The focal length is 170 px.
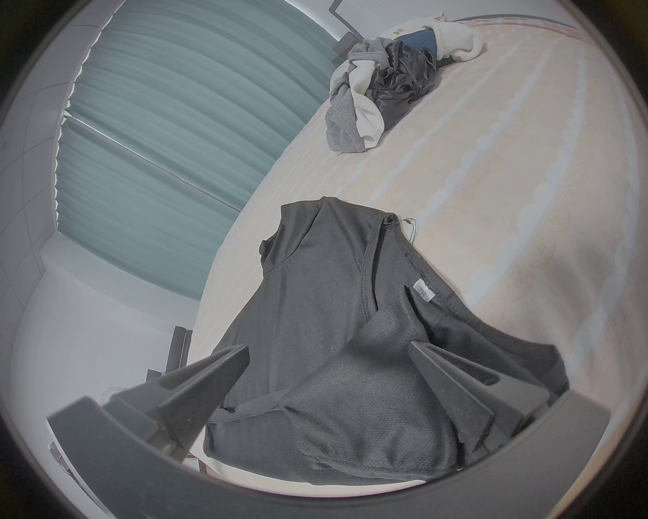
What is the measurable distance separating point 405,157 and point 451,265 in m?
0.154

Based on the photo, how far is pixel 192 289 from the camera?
2.110m

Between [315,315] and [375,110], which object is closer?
[315,315]

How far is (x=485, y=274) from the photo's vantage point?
9.2 centimetres

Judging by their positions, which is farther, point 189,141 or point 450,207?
point 189,141

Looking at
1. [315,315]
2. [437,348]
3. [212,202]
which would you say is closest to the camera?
[437,348]

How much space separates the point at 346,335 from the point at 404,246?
96mm

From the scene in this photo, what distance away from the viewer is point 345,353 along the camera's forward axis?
12.6cm

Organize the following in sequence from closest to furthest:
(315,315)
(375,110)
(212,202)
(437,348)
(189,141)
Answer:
(437,348)
(315,315)
(375,110)
(189,141)
(212,202)

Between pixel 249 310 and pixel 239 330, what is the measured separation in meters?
0.054

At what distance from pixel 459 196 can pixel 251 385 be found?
0.353 m

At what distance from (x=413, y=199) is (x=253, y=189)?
166.5 cm

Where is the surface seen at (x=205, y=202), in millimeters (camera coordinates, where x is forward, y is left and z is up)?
(1445, 1139, 551)

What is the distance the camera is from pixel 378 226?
0.171 metres

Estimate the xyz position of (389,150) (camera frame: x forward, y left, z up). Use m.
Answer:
(0.219, -0.096, 0.158)

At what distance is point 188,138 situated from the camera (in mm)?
1050

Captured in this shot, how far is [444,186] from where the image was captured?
13.8 cm

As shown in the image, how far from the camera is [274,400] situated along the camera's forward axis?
16.5 centimetres

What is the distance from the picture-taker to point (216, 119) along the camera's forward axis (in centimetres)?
104.0

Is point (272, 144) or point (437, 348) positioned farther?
point (272, 144)

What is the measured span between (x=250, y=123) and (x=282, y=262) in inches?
59.25

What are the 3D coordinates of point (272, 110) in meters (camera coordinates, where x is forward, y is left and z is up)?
(1.136, 0.422, 1.218)

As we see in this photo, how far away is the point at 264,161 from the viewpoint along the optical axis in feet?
4.560
